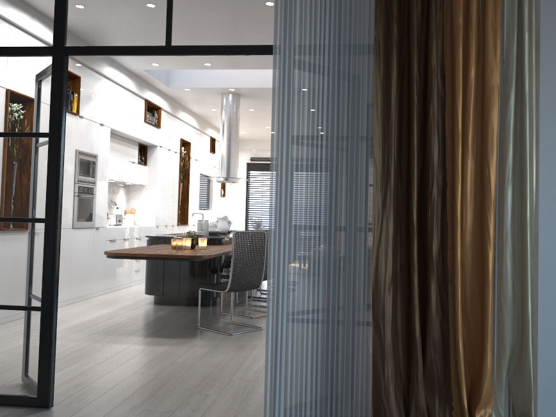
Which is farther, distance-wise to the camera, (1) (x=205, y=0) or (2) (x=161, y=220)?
(2) (x=161, y=220)

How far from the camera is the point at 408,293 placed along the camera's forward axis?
277cm

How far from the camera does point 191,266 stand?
7176 mm

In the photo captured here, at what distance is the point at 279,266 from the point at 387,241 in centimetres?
59

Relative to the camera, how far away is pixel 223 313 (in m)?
6.75

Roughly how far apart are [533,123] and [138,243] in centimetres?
760

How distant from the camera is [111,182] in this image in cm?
960

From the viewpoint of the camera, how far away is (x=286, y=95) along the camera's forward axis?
118 inches

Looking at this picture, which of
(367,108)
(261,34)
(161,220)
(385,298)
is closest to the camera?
(385,298)

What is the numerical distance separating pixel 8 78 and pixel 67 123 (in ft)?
12.1

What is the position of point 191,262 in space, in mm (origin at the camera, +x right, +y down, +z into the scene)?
(-1078, 681, 7181)

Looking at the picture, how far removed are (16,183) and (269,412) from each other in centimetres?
201

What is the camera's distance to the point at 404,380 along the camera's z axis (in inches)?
109

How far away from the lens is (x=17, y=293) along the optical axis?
3.45 meters

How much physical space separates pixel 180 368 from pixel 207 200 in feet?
32.0

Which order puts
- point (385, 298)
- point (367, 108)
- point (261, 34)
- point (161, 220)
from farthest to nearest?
point (161, 220)
point (261, 34)
point (367, 108)
point (385, 298)

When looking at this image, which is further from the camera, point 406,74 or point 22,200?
point 22,200

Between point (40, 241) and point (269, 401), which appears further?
point (40, 241)

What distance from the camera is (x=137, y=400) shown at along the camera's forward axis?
3586 mm

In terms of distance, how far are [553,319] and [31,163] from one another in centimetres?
305

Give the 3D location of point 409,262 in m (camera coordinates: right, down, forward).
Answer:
(0.64, 0.26, 2.76)

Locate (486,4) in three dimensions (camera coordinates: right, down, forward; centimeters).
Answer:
(105, -103, 280)

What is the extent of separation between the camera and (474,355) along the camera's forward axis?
9.07 ft
